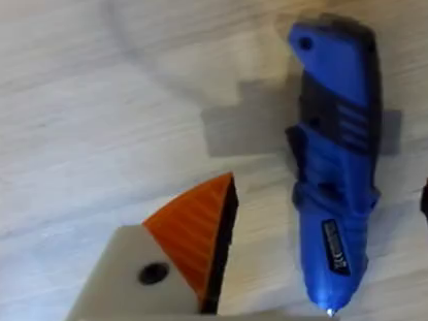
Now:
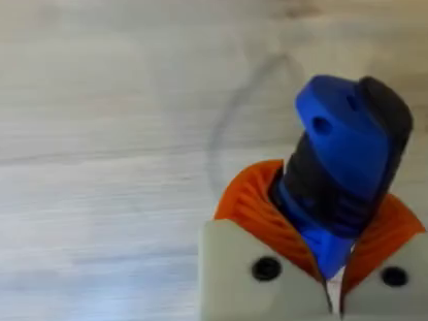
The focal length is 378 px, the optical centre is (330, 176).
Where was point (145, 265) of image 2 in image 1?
[46, 235]
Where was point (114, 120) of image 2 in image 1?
out of view
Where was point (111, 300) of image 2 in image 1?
[27, 276]
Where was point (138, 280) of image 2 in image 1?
[46, 251]
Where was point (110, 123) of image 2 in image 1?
out of view
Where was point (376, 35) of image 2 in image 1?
out of view
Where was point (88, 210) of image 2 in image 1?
out of view
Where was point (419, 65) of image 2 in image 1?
out of view
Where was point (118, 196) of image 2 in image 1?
out of view
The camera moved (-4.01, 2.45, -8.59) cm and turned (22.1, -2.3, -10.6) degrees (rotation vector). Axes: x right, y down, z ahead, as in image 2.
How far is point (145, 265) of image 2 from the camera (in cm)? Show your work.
Same point in image 1: (46, 235)
Lens distortion: small
With the camera's turn undone = (46, 235) rotated by (-22.1, 2.3, 10.6) degrees = (18, 336)
Shift in x = 18 - 145 = -127 px
Pixels from centre = 18 - 330 = -312 px
Depth = (focal length × move right - pixels from centre × move ahead) / shift = (378 × (-4.01) - (-312) × (-8.59)) / (-127) = (-1515.78 - 2680.08) / (-127) = -4195.86 / (-127) = 33.0 cm
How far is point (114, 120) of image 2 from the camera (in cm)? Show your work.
Same point in image 1: out of view, so can't triangulate
Depth by eye ≈ 29.6 cm
